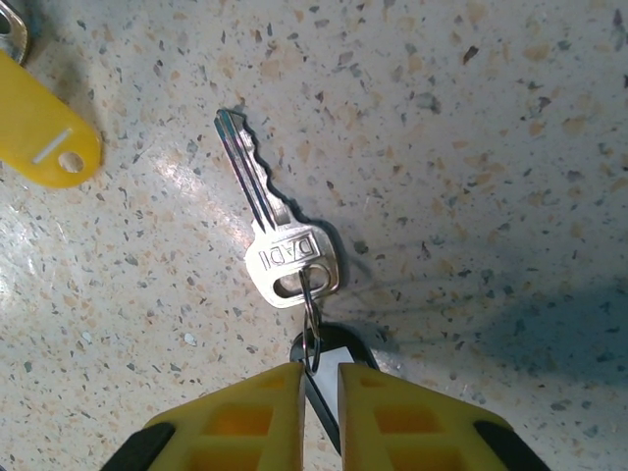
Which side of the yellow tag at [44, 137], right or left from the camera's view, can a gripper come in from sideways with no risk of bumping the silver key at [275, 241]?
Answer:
Left.
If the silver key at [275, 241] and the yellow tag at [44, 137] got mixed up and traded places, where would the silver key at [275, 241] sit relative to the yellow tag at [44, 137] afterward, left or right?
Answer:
Left.
